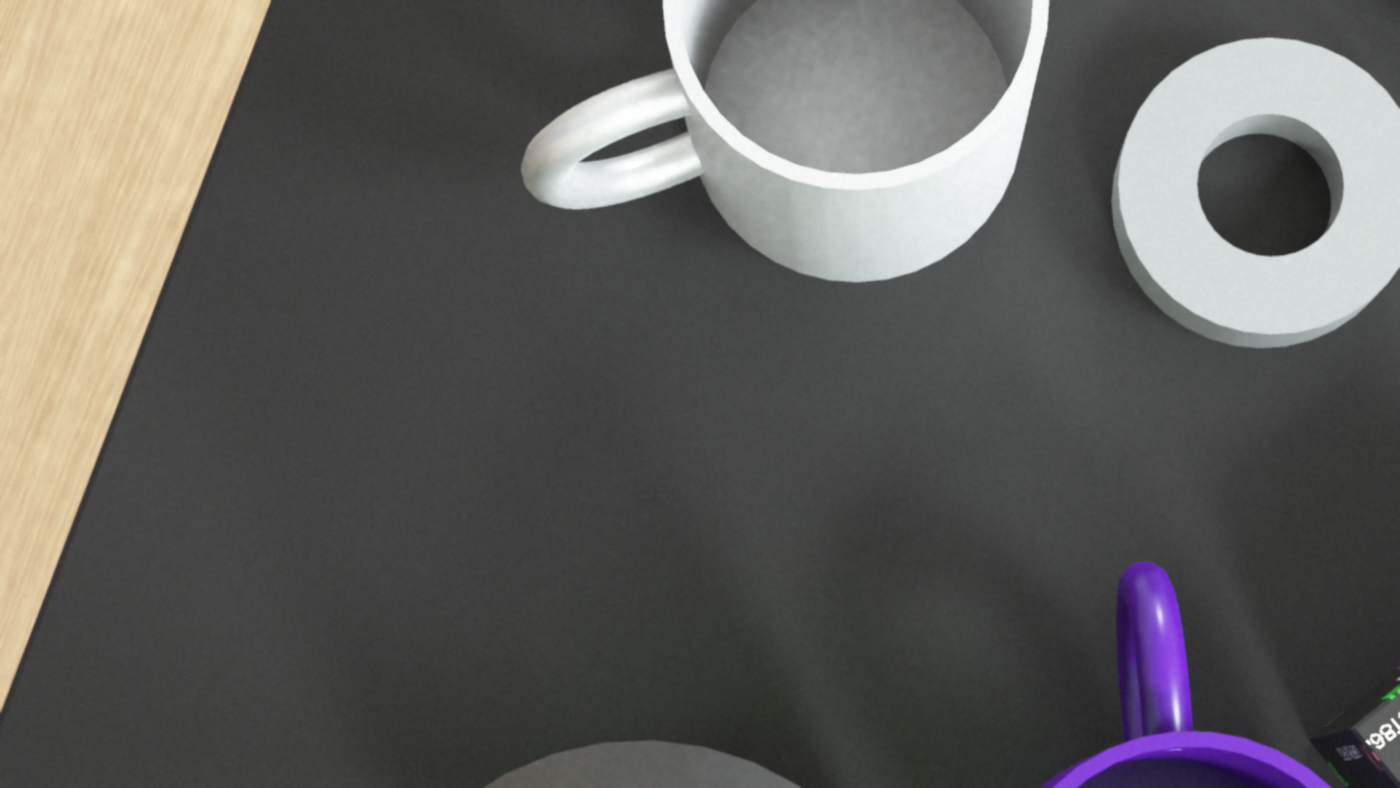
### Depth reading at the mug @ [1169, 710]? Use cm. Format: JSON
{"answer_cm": 63.5}

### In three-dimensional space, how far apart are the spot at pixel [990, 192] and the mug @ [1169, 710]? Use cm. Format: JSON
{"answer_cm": 12.3}

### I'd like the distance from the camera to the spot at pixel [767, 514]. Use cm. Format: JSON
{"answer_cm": 71.4}

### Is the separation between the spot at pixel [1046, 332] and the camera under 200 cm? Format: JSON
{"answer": true}

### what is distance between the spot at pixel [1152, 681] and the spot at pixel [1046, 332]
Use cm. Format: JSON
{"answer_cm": 10.8}

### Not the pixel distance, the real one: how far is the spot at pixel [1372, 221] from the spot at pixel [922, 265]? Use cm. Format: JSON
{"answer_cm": 9.9}

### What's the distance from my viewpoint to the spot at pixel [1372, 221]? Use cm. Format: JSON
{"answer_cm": 69.8}

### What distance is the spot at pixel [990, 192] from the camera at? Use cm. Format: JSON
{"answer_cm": 68.9}

